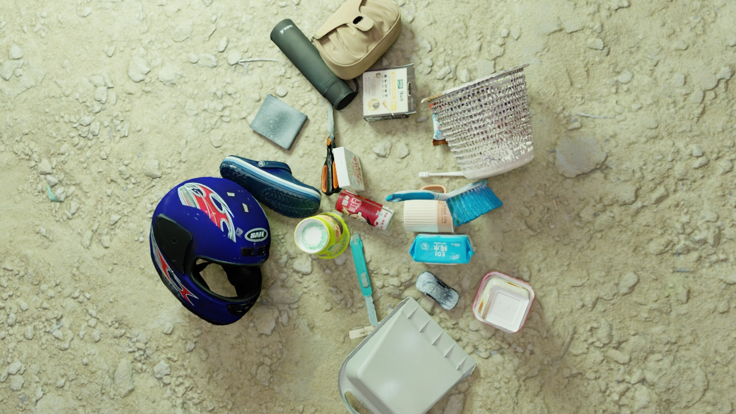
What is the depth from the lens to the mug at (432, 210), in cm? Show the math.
Opposite edges: (403, 216), (452, 217)
Real size across the line of sight ≈ 10.9 cm
Size in pixels = sqrt((452 - 403)^2 + (217 - 216)^2) = 49 px
Focal length ≈ 530 px
Distance = focal length * real size / size in pixels = 530 * 10.9 / 49 = 117.9 cm
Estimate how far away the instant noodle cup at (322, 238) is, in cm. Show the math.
Opposite edges: (294, 236), (350, 236)
Real size across the line of sight ≈ 12.9 cm
Size in pixels = 350 - 294 = 56 px
Distance = focal length * real size / size in pixels = 530 * 12.9 / 56 = 122.1 cm
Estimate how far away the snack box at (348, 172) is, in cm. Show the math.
Opposite edges: (343, 146), (351, 191)
Real size across the line of sight ≈ 10.0 cm
Size in pixels = sqrt((351 - 343)^2 + (191 - 146)^2) = 46 px
Distance = focal length * real size / size in pixels = 530 * 10.0 / 46 = 115.2 cm
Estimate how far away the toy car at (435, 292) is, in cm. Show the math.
Opposite edges: (417, 276), (456, 304)
Real size across the line of sight ≈ 10.6 cm
Size in pixels = sqrt((456 - 417)^2 + (304 - 276)^2) = 48 px
Distance = focal length * real size / size in pixels = 530 * 10.6 / 48 = 117.0 cm
